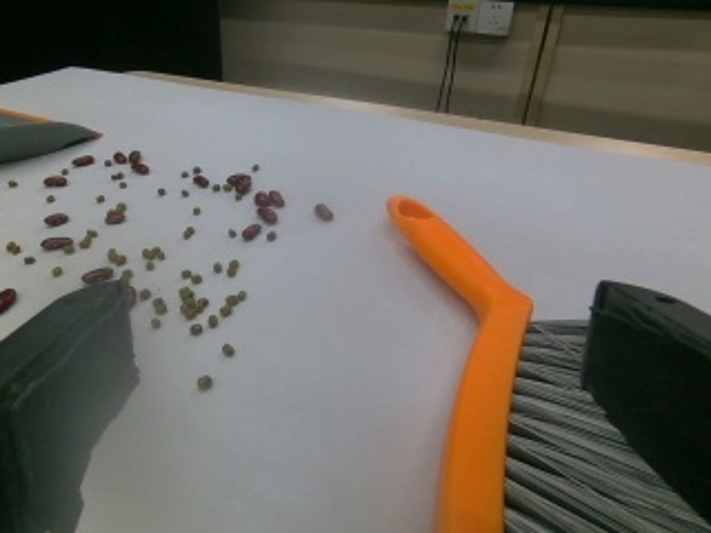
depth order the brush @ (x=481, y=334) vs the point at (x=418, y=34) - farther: point at (x=418, y=34)
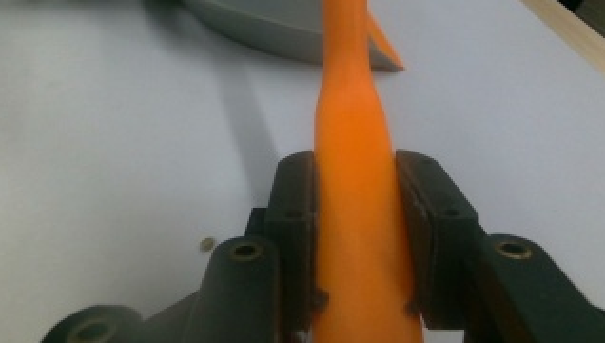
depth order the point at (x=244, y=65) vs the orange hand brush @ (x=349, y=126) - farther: point at (x=244, y=65)
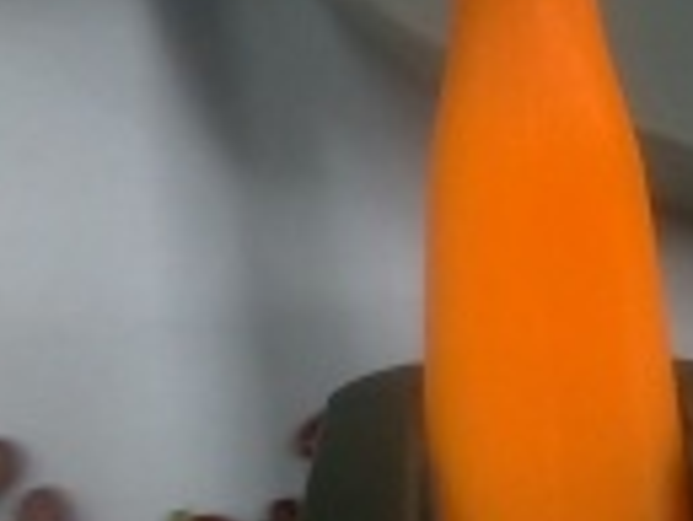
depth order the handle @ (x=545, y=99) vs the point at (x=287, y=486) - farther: point at (x=287, y=486)
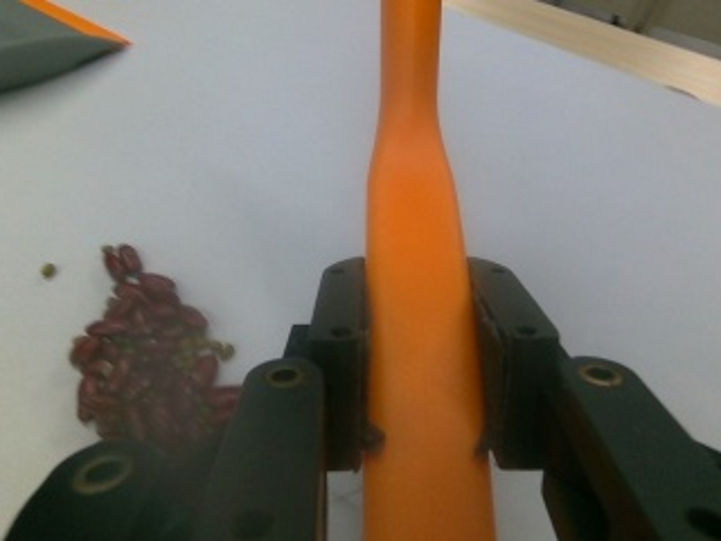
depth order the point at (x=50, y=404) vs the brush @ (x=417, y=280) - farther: point at (x=50, y=404)
